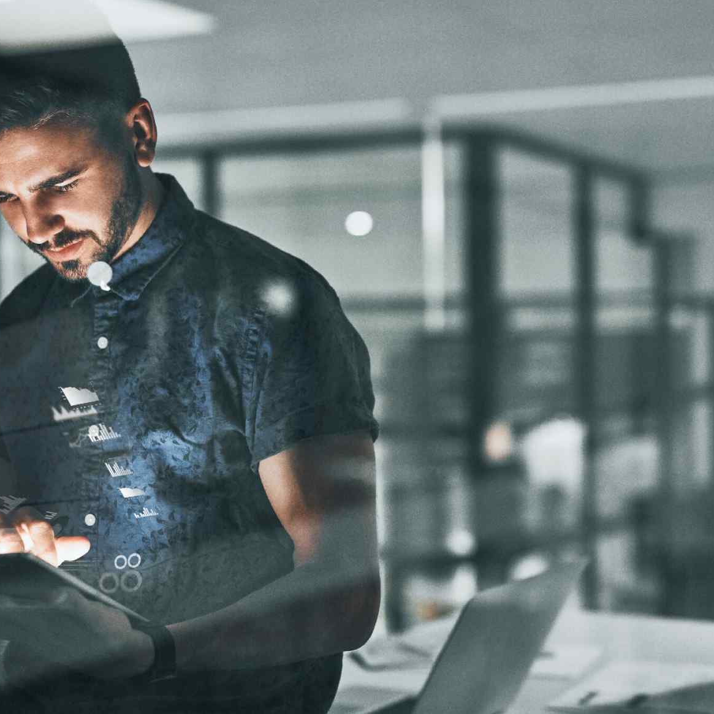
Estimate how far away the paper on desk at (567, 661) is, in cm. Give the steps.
Edges: (535, 659), (599, 662)
Real span: about 8.0 cm
Apparent span = sqrt((599 - 535)^2 + (662 - 659)^2) = 64 px
Focal length: about 1200 px
Distance from the camera = focal length * real span / apparent span = 1200 * 8.0 / 64 = 150.0 cm
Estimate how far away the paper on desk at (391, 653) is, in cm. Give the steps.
Edges: (348, 656), (431, 653)
Real span: about 10.6 cm
Apparent span = sqrt((431 - 348)^2 + (656 - 653)^2) = 83 px
Distance from the camera = focal length * real span / apparent span = 1200 * 10.6 / 83 = 153.3 cm
